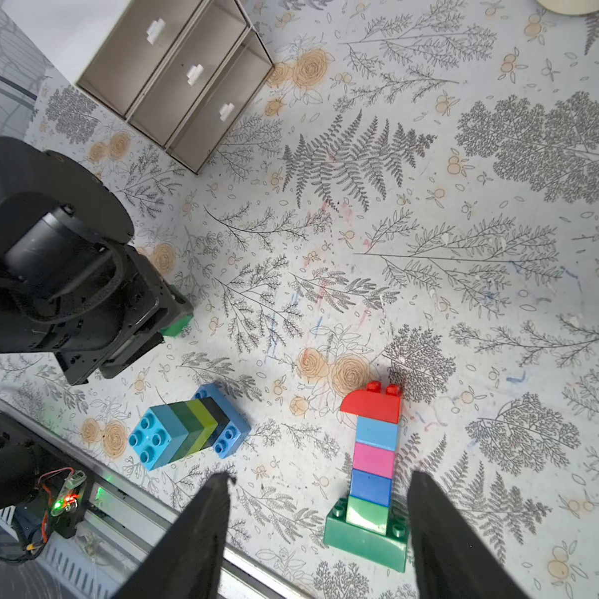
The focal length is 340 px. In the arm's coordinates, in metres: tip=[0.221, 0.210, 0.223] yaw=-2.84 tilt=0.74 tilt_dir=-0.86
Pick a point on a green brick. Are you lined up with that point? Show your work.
Green brick: at (368, 514)
Spot straight below the gripper: (398, 416)
Gap right in the image ≈ -0.026 m
Gap up in the image ≈ -0.069 m
Image right, in the arm's axes = (cos(yaw), sin(yaw)) = (cos(-2.84), sin(-2.84)) = (-0.955, -0.297)
Image up, in the arm's axes = (-sin(yaw), cos(yaw)) = (0.297, -0.955)
Move = gap right · image right + gap up · image up = -0.026 · (-0.955, -0.297) + (-0.069) · (0.297, -0.955) = (0.004, 0.074) m
Target = tip + move = (0.221, 0.210) + (0.004, 0.074) = (0.225, 0.284) m
Distance to move = √(0.004² + 0.074²) = 0.074 m
Lined up (within 0.02 m)? 0.074 ≥ 0.02, so no
